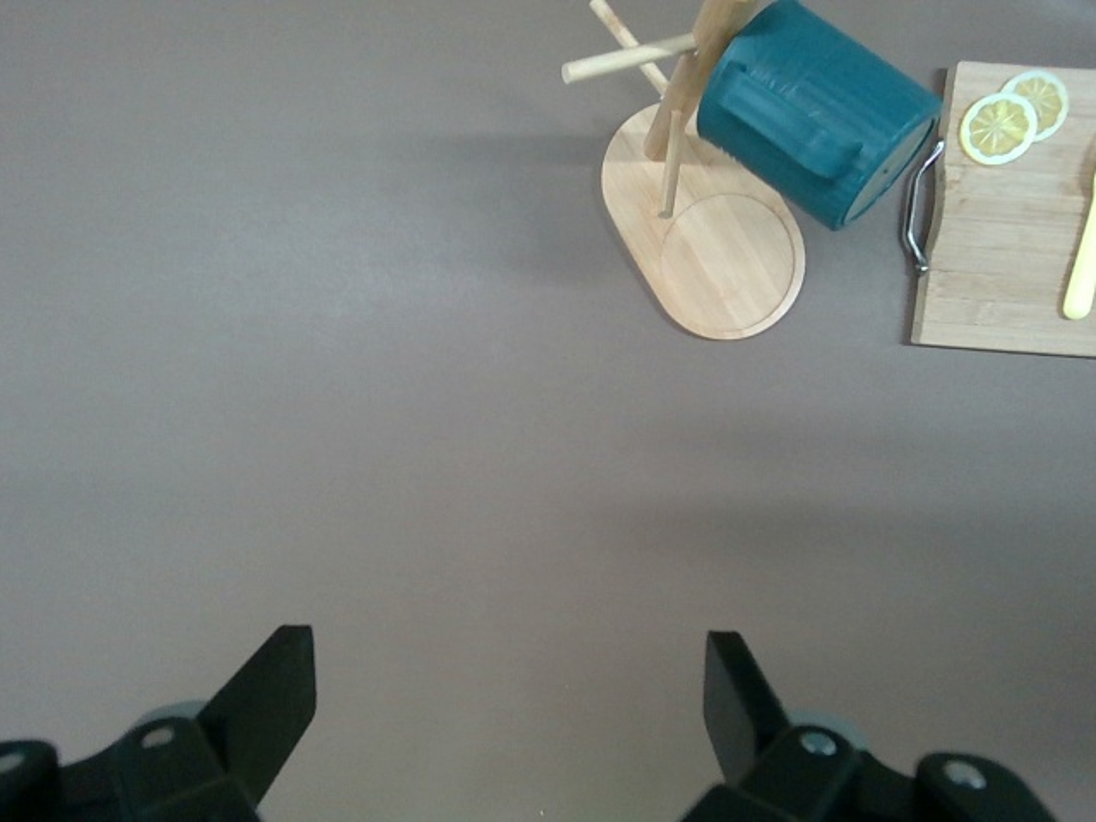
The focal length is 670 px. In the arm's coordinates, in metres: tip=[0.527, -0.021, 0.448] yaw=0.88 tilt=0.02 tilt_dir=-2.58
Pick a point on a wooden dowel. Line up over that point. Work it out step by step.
Wooden dowel: at (603, 64)
Going straight down, the gripper lands at: (551, 445)
Gap right in the image ≈ 0.037 m
Gap up in the image ≈ 0.228 m
Image right, in the arm's axes = (cos(yaw), sin(yaw)) = (cos(0.88), sin(0.88)) = (0.637, 0.771)
Image up, in the arm's axes = (-sin(yaw), cos(yaw)) = (-0.771, 0.637)
Move = gap right · image right + gap up · image up = 0.037 · (0.637, 0.771) + 0.228 · (-0.771, 0.637) = (-0.152, 0.174) m
Target = tip + move = (0.527, -0.021) + (-0.152, 0.174) = (0.375, 0.153) m
Length of the move = √((-0.152)² + 0.174²) = 0.231 m
Lined up already (within 0.02 m)? 0.231 ≥ 0.02, so no
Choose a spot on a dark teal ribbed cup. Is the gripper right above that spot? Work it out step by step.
Dark teal ribbed cup: at (812, 110)
Going straight down, the gripper lands at: (551, 445)
Gap right in the image ≈ 0.136 m
Gap up in the image ≈ 0.194 m
Image right, in the arm's axes = (cos(yaw), sin(yaw)) = (cos(0.88), sin(0.88)) = (0.637, 0.771)
Image up, in the arm's axes = (-sin(yaw), cos(yaw)) = (-0.771, 0.637)
Move = gap right · image right + gap up · image up = 0.136 · (0.637, 0.771) + 0.194 · (-0.771, 0.637) = (-0.063, 0.228) m
Target = tip + move = (0.527, -0.021) + (-0.063, 0.228) = (0.464, 0.207) m
Length of the move = √((-0.063)² + 0.228²) = 0.237 m
Lined up (within 0.02 m)? 0.237 ≥ 0.02, so no
